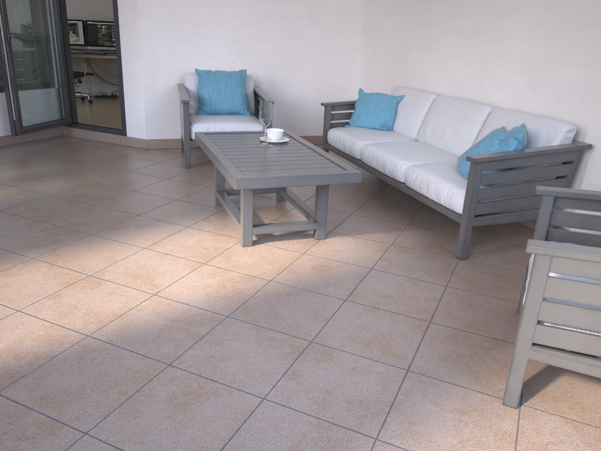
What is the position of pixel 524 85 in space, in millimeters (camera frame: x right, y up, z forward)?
(1502, 936, 3482)

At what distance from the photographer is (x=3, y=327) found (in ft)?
6.94

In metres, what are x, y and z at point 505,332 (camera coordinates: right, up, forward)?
(0.89, -0.46, 2.26)

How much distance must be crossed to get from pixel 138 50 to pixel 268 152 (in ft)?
8.02

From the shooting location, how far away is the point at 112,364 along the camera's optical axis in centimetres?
192

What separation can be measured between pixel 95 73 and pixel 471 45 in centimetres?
730

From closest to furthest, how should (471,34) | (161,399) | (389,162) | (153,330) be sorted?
(161,399)
(153,330)
(389,162)
(471,34)

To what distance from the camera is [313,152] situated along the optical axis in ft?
10.8

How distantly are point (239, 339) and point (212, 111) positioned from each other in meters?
3.13

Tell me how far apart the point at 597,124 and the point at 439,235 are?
1094mm

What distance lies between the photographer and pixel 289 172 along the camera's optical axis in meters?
2.79

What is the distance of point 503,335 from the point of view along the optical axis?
2239 mm

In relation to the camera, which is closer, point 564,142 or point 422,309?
point 422,309

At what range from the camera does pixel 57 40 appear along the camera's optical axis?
5224 mm

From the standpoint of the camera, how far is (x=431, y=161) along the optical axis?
3.56 metres

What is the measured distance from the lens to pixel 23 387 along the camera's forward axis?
70.0 inches

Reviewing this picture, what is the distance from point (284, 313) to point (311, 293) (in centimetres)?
24

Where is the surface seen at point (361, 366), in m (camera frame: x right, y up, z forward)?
(0.23, -0.54, 1.98)

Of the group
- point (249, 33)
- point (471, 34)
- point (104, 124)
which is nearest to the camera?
point (471, 34)

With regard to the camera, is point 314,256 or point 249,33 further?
point 249,33

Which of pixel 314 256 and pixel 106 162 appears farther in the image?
pixel 106 162

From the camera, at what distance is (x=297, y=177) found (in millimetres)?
2724

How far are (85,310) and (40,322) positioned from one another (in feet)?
0.60
